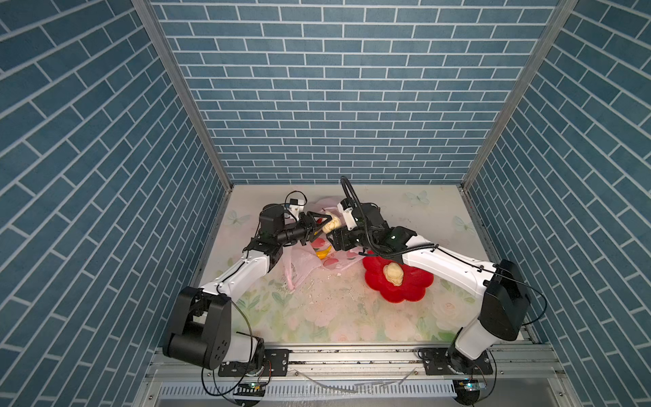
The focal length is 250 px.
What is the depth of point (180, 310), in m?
0.438
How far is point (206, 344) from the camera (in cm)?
42.7
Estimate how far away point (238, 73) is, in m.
0.865
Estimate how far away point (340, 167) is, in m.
1.191
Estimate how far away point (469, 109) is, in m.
0.971
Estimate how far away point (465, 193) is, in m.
1.264
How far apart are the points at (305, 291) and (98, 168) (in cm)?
67.0
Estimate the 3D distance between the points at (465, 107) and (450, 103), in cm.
6.0
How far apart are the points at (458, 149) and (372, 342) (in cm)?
87.6
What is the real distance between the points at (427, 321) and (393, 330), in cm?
12.3
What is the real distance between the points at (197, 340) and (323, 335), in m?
0.459
